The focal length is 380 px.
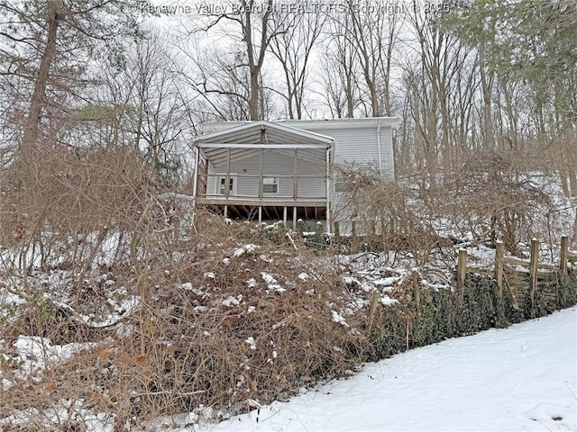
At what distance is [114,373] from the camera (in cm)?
418

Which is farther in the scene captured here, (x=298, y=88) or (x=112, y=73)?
(x=298, y=88)

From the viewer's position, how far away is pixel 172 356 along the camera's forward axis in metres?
4.39

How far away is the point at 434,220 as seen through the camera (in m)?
8.34

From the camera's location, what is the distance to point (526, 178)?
9141 millimetres

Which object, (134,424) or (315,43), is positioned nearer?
(134,424)

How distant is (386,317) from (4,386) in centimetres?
496

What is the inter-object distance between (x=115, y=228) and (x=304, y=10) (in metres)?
24.4

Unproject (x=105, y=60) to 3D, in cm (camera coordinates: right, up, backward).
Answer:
(-640, 545, -1330)

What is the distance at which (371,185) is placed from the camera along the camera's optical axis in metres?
9.61

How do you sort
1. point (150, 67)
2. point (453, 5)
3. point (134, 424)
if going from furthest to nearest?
point (150, 67)
point (453, 5)
point (134, 424)

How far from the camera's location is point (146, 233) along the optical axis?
499cm

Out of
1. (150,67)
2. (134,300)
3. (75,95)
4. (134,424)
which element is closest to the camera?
(134,424)

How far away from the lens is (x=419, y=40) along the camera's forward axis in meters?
23.2

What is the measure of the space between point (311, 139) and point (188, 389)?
1050cm

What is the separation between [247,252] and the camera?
513 cm

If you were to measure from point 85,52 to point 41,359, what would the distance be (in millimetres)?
11923

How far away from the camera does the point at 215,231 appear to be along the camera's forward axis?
5586mm

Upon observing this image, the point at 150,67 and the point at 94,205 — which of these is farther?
the point at 150,67

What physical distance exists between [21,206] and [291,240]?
4.25 m

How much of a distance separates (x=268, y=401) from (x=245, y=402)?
1.00ft

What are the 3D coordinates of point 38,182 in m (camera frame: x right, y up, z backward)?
(-3.69, 0.50, -5.60)

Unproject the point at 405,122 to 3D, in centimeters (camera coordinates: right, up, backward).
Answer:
(830, 663, -2697)
